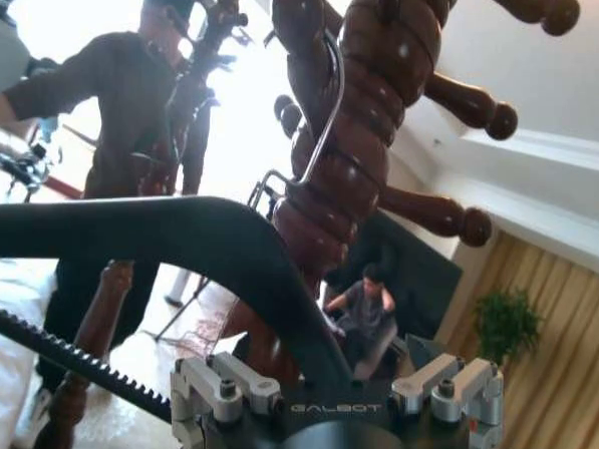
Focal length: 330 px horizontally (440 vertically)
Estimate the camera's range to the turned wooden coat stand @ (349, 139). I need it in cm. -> 27.6 cm
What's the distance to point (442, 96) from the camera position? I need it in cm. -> 32.7 cm
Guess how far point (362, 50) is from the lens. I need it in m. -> 0.279 m
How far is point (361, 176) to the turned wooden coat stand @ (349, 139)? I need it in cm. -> 2.6 cm
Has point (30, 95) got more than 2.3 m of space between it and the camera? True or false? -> false
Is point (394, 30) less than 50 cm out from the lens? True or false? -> true
